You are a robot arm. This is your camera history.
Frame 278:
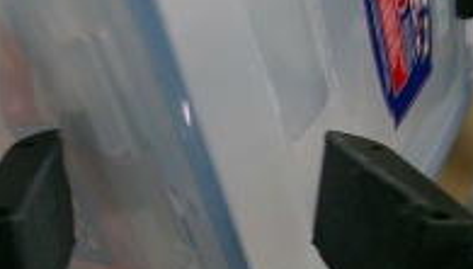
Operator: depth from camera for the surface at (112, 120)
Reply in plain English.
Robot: The depth is 91 mm.
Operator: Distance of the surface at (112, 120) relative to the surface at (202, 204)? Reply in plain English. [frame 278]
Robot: I get 22 mm.
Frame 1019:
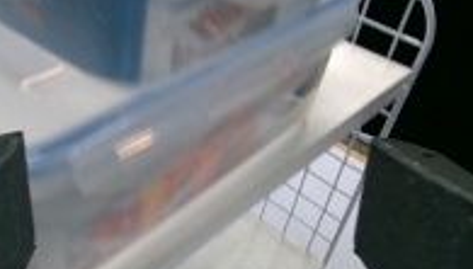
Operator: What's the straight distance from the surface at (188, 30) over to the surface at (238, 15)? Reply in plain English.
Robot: It comes to 25 mm.
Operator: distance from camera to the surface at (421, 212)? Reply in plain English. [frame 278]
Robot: About 83 mm.
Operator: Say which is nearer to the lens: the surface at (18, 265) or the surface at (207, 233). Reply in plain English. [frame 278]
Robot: Closer: the surface at (18, 265)
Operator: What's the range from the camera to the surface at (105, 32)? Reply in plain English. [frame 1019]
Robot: The surface at (105, 32) sits about 140 mm away.
